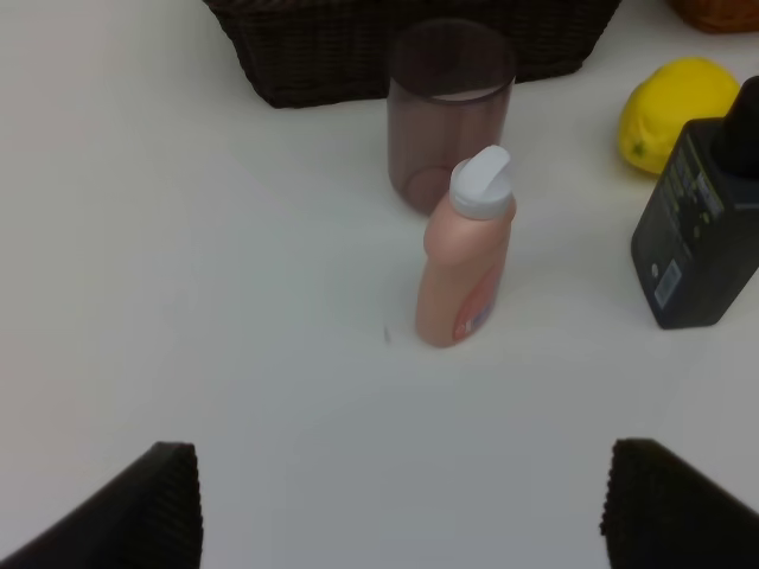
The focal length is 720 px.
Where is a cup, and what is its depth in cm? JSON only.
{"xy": [452, 65], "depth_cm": 34.4}
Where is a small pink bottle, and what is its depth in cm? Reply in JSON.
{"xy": [467, 234], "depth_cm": 29.8}
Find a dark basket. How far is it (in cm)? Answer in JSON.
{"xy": [306, 52], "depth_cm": 41.3}
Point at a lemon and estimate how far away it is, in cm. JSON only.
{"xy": [689, 89], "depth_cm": 38.6}
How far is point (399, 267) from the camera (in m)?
0.38
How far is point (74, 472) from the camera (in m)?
0.31
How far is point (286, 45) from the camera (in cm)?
40.6
